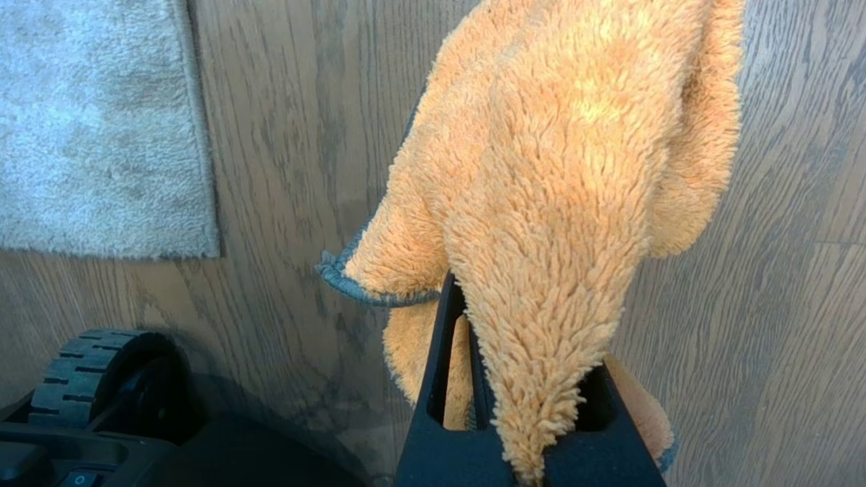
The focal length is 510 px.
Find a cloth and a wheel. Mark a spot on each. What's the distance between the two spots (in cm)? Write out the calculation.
Cloth: at (83, 170), depth ≈ 42.9 cm
Wheel: at (104, 357), depth ≈ 42.8 cm
Gap across the image ≈ 16.0 cm
Depth gap = 42.9 - 42.8 = 0.1 cm
Straight-line distance = sqrt(gap across the image^2 + depth gap^2) = sqrt(16.0^2 + 0.1^2) = 16.0 cm
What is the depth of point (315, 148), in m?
0.436
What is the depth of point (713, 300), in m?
0.480
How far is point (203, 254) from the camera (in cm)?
46.8
